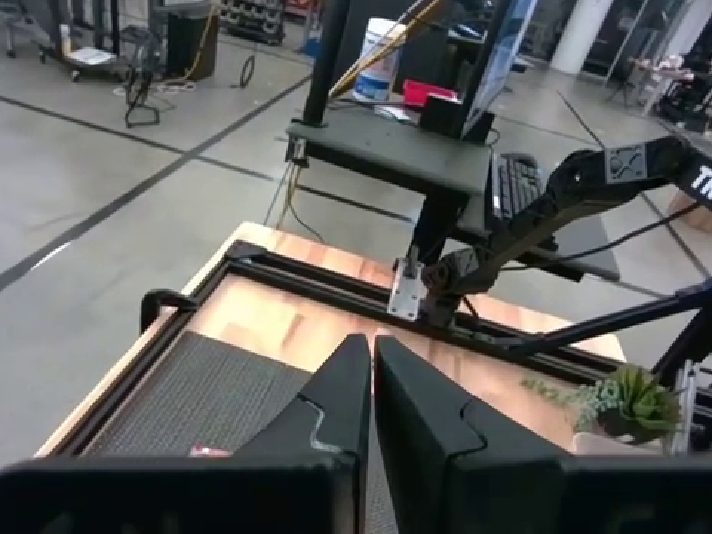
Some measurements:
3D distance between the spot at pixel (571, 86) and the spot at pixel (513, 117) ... 175.6 centimetres.
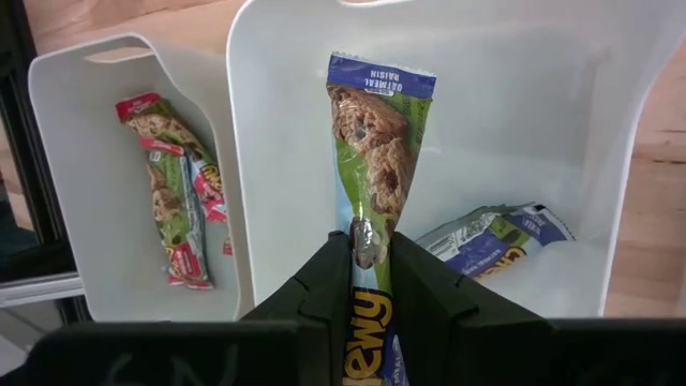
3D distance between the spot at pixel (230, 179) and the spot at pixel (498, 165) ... 14.0 centimetres.
